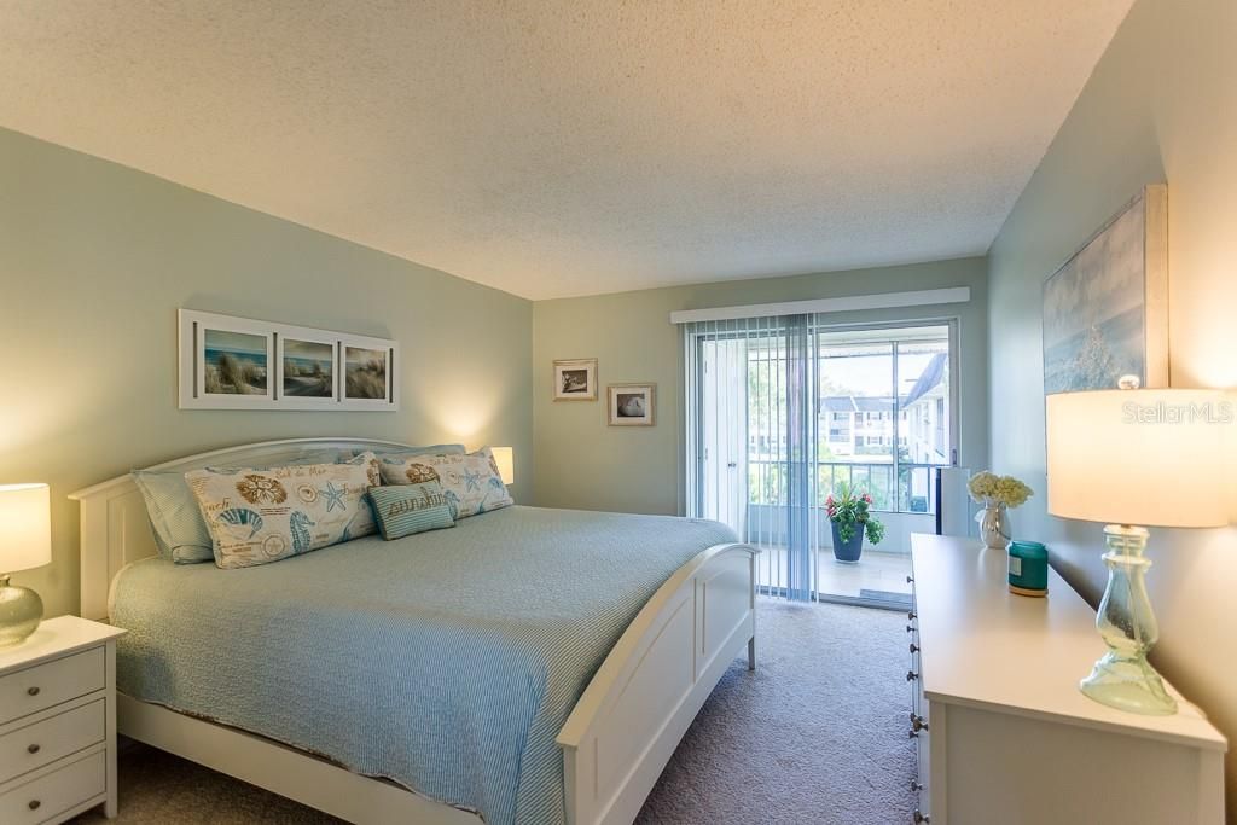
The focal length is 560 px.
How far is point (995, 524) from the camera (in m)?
2.359
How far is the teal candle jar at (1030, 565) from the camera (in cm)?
172.9
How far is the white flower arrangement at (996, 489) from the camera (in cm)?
219.8
